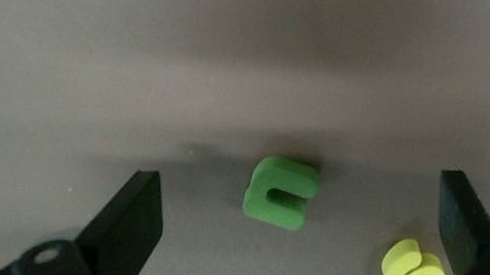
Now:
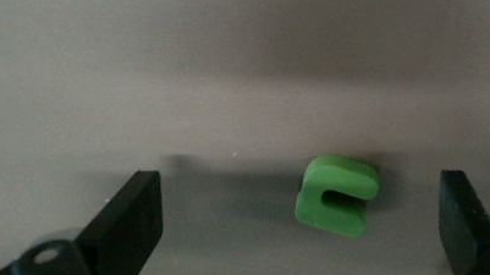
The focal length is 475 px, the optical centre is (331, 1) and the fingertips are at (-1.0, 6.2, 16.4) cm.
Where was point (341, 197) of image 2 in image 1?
[284, 195]
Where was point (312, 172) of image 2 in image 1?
[260, 171]
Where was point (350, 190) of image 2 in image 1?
[292, 188]
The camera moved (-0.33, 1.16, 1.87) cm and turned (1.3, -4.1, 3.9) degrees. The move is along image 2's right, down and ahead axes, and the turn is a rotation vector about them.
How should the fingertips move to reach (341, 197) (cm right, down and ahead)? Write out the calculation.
In image 1: (284, 195)
Lens distortion: small, but the shift is too small to rely on once the turn is undone
Depth: about 16.5 cm
Right of the camera = (x - centre x) * depth / focal length = (341 - 331) * 16.5 / 475 = 0.3 cm
Down from the camera = (y - centre y) * depth / focal length = (197 - 1) * 16.5 / 475 = 6.8 cm
Offset = (right, down, depth) - fingertips = (0.3, 6.8, 16.5) - (-1.0, 6.2, 16.4) = (1.3, 0.6, 0.1) cm
Is that point where the fingertips would close? yes
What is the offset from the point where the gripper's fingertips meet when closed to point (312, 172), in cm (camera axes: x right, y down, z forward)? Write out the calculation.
In image 1: (260, 171)
Lens distortion: small
With the camera's turn undone = (260, 171) rotated by (-1.3, 4.1, -3.9) degrees = (306, 185)
Disparity in y = 185 - 172 = 13 px
Pixels from centre = 185 - 1 = 184 px
Depth = (focal length * move down - pixels from centre * move ahead) / disparity = (475 * 1.16 - 184 * 1.87) / 13 = (551 - 344.08) / 13 = 206.92 / 13 = 15.9 cm
Right of the camera = (x - centre x) * depth / focal length = (312 - 331) * 15.9 / 475 = -0.6 cm
Down from the camera = (y - centre y) * depth / focal length = (172 - 1) * 15.9 / 475 = 5.7 cm
Offset = (right, down, depth) - fingertips = (-0.6, 5.7, 15.9) - (-1.0, 6.2, 16.4) = (0.4, -0.5, -0.5) cm
Is that point where the fingertips would close? yes
